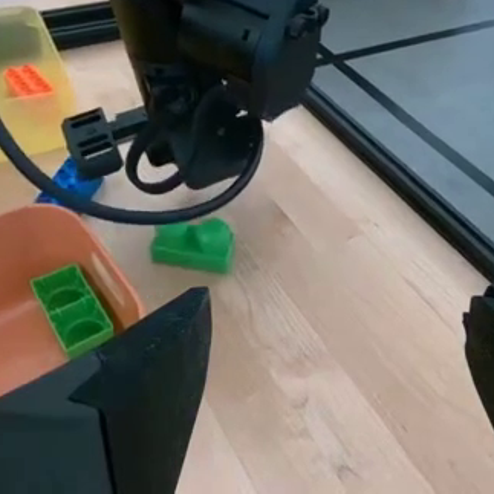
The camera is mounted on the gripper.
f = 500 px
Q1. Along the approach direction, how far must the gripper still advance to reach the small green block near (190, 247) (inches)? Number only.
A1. 10.3

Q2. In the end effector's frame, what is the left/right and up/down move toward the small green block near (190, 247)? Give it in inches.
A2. 3.4 left and 4.0 down

